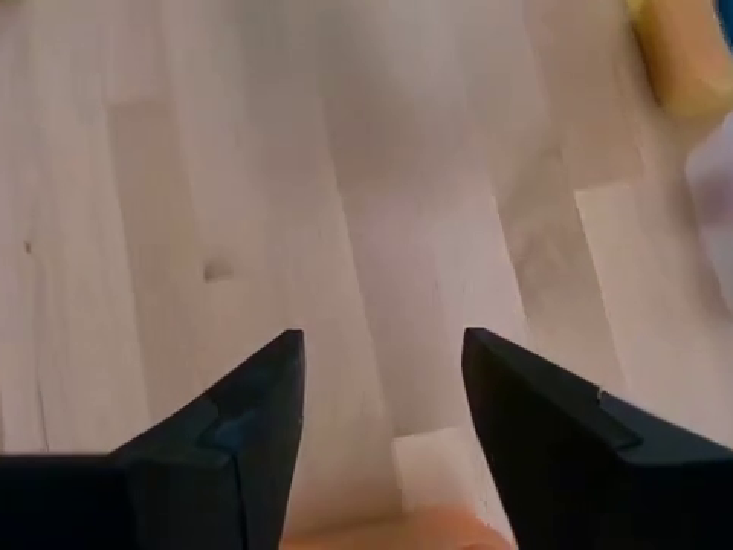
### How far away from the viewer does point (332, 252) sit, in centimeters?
approx. 30.8 centimeters

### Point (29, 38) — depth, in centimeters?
approx. 32.7 centimeters

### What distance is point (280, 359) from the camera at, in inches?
approx. 3.4 inches

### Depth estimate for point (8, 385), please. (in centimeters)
approx. 29.8 centimeters

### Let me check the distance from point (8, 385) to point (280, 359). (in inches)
approx. 11.9 inches

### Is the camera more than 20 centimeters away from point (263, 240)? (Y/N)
Y

